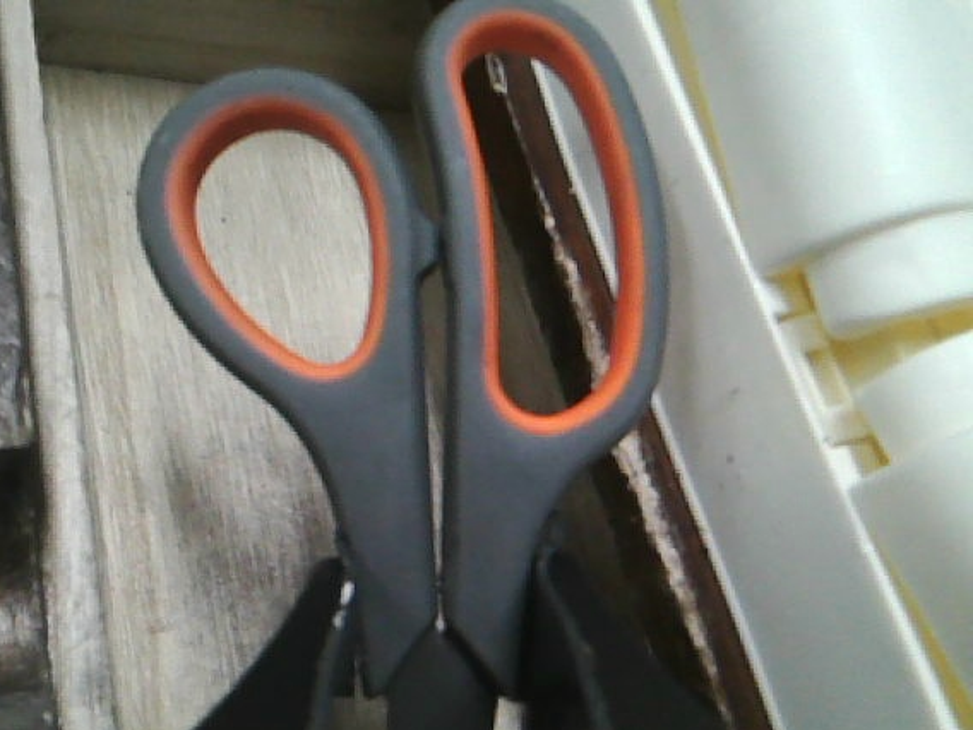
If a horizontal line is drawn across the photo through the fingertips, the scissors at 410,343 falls above it.
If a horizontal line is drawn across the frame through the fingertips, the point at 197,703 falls below it.
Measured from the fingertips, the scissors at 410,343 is 3.9 cm away.
